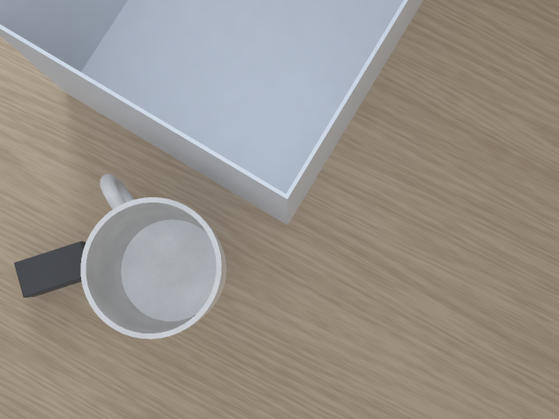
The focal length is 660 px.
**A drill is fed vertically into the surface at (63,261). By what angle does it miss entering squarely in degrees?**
0 degrees

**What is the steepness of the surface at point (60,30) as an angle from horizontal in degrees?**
90 degrees

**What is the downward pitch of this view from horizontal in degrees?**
83 degrees

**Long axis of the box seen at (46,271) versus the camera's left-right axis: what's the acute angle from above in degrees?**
18 degrees

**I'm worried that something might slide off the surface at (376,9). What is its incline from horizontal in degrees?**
0 degrees

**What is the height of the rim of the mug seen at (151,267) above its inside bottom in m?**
0.072 m

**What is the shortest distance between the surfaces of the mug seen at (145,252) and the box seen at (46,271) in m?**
0.013 m

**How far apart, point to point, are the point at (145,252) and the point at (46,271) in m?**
0.070 m

